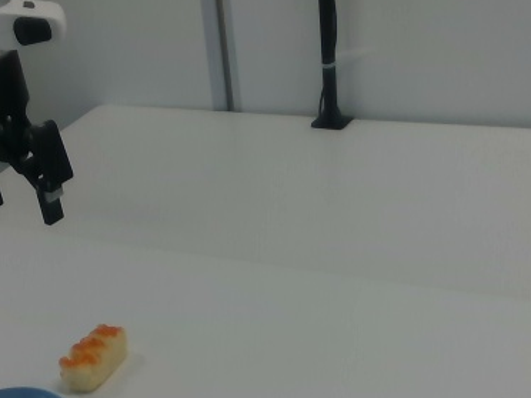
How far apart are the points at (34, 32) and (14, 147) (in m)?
0.112
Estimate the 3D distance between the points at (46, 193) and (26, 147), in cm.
4.8
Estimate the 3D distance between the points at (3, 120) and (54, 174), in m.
0.070
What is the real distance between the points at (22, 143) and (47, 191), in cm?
5.2
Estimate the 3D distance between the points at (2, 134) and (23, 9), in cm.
12.1
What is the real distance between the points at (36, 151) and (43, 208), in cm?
6.4
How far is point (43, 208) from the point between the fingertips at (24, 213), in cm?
5.1
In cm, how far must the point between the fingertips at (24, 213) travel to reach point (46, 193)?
6.3
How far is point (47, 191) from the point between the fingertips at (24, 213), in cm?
6.6
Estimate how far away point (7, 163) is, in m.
0.847
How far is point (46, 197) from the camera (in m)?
0.845
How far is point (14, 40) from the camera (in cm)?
77.3
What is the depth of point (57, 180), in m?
0.822
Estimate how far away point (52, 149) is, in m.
0.812
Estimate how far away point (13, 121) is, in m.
0.813
